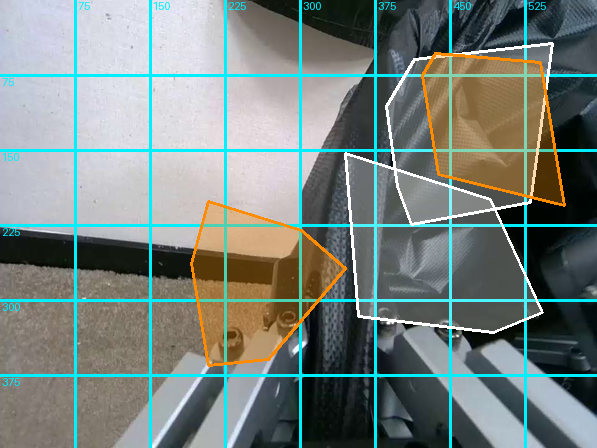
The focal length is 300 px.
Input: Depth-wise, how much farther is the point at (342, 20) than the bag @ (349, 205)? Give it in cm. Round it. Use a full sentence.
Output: The point at (342, 20) is more remote from the camera than the bag @ (349, 205) by 26 centimetres.
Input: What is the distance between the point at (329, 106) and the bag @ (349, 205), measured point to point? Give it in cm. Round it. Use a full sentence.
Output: The estimated distance from the bag @ (349, 205) to the point at (329, 106) is 38 centimetres.
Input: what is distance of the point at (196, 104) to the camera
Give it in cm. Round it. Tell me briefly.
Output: The depth of the point at (196, 104) is 43 centimetres.
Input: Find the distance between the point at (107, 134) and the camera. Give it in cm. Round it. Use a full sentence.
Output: The distance from the camera to the point at (107, 134) comes out to 42 centimetres.
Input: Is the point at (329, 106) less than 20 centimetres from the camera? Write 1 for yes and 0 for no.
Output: 0
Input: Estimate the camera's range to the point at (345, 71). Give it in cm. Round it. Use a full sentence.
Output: Measured from the camera, the point at (345, 71) is 44 centimetres away.
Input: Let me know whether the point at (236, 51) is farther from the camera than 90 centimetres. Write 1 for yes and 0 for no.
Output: 0
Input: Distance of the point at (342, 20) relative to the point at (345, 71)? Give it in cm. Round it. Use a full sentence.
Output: The distance of the point at (345, 71) from the point at (342, 20) is about 8 centimetres.
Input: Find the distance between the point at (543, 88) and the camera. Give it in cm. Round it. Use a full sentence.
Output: The point at (543, 88) lies at roughly 13 centimetres from the camera.
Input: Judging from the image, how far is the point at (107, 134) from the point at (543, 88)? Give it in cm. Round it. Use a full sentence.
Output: The Euclidean distance from the point at (107, 134) to the point at (543, 88) measures 48 centimetres.
